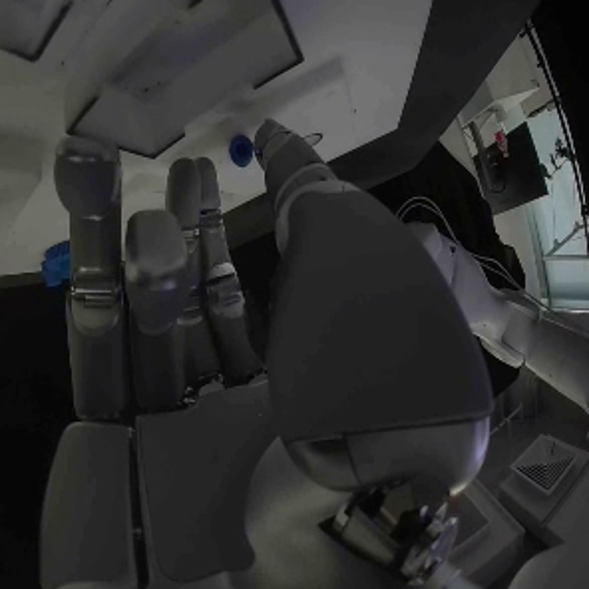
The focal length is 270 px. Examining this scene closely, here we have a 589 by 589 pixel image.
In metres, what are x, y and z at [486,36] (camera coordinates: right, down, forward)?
(0.132, -0.125, 0.113)

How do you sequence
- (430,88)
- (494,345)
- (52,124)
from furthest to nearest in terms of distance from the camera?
(494,345), (430,88), (52,124)

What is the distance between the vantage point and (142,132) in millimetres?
74

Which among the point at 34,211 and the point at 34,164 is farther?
the point at 34,211

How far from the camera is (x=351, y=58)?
103mm

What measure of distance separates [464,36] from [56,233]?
0.31 m

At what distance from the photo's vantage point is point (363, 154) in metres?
0.29

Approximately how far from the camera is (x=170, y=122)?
3.01 inches

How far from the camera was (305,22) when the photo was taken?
7.4 centimetres

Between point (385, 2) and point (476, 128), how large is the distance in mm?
1637

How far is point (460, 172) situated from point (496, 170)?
0.980 ft

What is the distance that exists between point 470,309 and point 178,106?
18.85 inches

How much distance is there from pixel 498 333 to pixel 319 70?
1.674ft

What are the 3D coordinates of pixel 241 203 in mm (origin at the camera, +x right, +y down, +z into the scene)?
(-60, -82, 291)

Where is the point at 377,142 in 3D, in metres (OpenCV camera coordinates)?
(0.093, -0.129, 0.261)

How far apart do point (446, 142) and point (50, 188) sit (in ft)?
5.22

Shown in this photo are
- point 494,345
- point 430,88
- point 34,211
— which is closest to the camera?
point 34,211

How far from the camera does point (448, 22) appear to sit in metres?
0.09

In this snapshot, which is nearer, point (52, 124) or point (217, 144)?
point (52, 124)

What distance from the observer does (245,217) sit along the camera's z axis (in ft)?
1.23

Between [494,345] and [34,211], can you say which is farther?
[494,345]

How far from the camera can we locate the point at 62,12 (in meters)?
0.03

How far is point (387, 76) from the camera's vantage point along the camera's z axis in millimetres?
132
